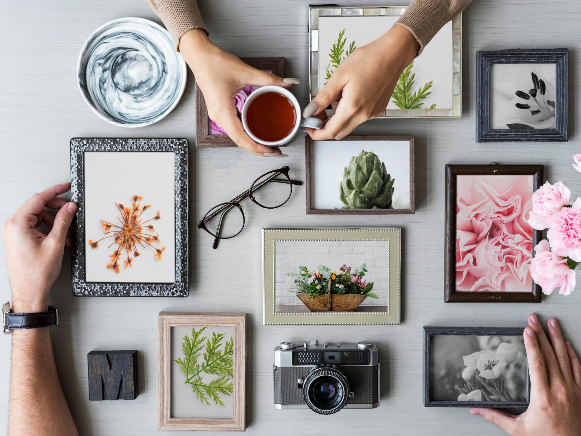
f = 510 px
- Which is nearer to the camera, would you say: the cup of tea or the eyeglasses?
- the cup of tea
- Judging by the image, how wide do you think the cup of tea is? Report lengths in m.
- 0.070 m
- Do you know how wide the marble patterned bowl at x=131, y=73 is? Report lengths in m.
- 0.148 m
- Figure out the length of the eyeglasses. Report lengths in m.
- 0.134 m
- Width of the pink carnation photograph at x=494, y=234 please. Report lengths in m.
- 0.102 m
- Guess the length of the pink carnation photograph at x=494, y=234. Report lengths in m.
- 0.156 m
